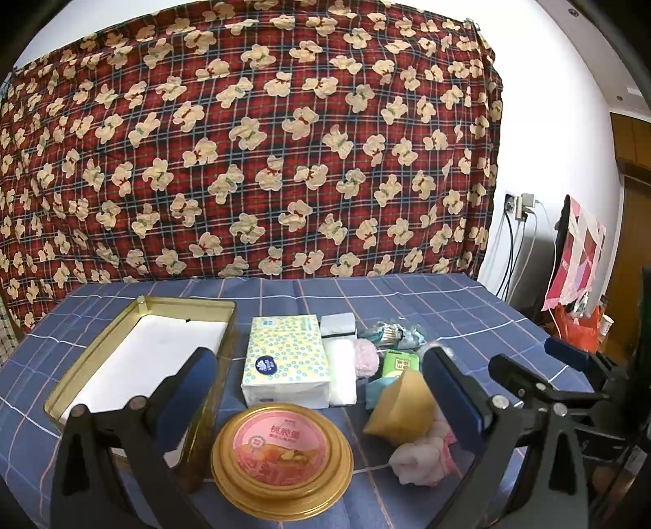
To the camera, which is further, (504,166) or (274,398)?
(504,166)

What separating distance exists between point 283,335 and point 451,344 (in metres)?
0.29

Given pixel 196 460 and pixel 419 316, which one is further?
pixel 419 316

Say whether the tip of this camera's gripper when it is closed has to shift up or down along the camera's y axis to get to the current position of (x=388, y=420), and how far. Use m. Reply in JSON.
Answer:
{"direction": "down", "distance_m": 0.088}

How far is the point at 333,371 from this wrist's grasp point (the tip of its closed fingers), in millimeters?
156

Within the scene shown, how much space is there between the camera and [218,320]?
15.33 inches

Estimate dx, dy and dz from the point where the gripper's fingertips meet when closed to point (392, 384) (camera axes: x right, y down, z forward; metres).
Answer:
(0.077, 0.075, 0.103)

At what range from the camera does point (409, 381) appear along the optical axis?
0.21 metres

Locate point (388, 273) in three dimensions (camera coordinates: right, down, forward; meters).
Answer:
(0.195, -0.014, 0.674)

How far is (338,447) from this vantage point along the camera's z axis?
0.17 m

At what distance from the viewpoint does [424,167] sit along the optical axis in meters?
0.56

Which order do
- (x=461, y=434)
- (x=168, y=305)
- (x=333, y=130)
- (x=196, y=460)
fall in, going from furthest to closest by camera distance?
(x=333, y=130) > (x=168, y=305) > (x=196, y=460) > (x=461, y=434)

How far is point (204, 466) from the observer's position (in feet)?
0.55

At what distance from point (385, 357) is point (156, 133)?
1.956 ft

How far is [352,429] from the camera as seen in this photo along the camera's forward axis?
232 mm

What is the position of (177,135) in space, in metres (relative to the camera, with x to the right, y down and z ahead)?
(-0.290, -0.294, 0.390)

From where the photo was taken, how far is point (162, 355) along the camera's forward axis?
300 mm

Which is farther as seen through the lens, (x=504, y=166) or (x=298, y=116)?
(x=504, y=166)

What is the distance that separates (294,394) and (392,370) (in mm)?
130

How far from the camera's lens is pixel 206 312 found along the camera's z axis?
384 millimetres

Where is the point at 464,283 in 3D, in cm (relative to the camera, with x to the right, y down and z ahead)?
(43.0, 1.4, 64.2)

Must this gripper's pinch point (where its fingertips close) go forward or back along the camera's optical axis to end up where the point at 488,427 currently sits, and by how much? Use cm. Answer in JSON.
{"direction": "back", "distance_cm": 7.4}

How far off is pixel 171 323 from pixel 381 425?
36.1 centimetres

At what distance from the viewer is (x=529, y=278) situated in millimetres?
774

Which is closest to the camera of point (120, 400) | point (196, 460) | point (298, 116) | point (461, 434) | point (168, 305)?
point (461, 434)

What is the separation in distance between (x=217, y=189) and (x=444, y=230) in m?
0.61

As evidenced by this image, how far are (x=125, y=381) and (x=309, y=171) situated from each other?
51.7cm
